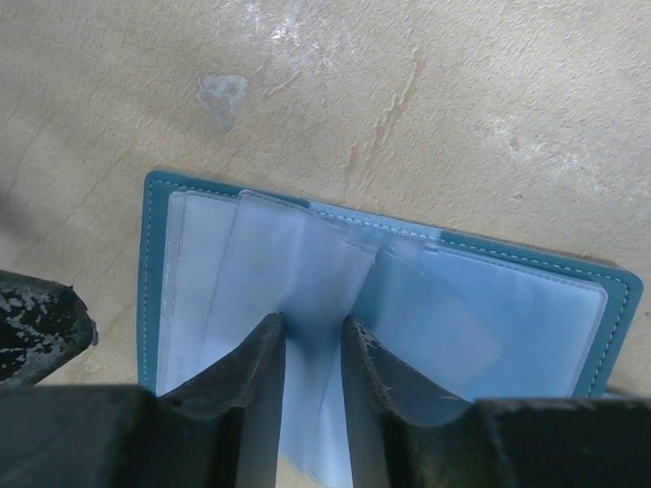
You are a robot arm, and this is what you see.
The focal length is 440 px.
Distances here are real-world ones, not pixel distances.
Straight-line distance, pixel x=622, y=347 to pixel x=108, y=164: 18.3 centimetres.
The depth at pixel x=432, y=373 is 14.6 centimetres.
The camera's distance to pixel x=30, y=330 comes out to 7.4 centimetres.
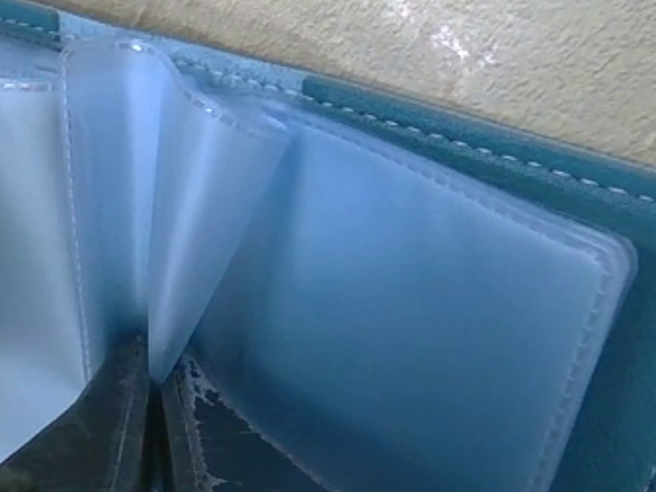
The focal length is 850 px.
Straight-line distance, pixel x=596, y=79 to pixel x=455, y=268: 2.8 centimetres.
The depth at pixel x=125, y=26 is 12.7 centimetres.
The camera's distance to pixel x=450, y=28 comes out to 10.5 centimetres.
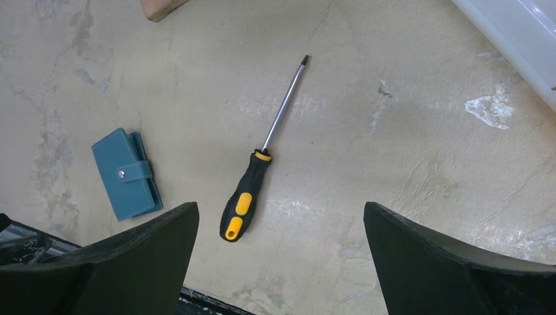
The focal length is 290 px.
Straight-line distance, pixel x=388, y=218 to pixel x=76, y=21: 45.7 centimetres.
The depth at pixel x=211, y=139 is 31.3 centimetres.
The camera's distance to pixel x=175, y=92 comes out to 32.3 centimetres.
